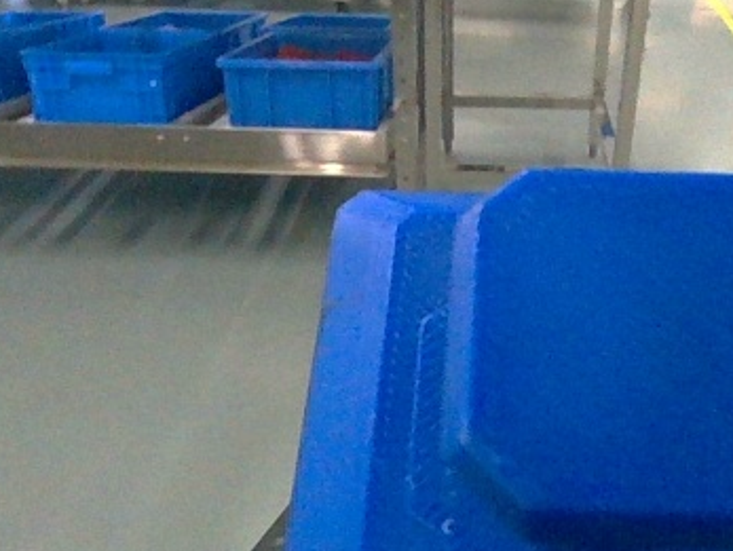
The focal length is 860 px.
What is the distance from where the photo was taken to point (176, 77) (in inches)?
80.86

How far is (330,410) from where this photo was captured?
6.6 cm

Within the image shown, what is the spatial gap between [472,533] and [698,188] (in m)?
0.03

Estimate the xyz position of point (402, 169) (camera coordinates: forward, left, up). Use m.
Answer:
(2.073, -0.090, 0.254)

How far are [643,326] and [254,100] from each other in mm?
1933

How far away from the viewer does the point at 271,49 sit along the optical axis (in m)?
2.28

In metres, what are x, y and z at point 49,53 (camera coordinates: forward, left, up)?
(1.988, 0.681, 0.485)

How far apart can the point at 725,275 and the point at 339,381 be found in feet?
0.10

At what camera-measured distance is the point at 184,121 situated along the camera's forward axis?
2.00 meters

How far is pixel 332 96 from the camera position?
6.243ft

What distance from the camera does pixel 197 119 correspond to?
2.01 meters

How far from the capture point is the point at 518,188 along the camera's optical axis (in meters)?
0.07

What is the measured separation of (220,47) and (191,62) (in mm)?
217

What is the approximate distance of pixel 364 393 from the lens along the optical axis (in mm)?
66

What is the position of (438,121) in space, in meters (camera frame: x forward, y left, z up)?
(2.095, -0.178, 0.378)

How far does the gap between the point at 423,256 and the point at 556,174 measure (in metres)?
0.01

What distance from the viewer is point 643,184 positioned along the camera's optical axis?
0.07 meters
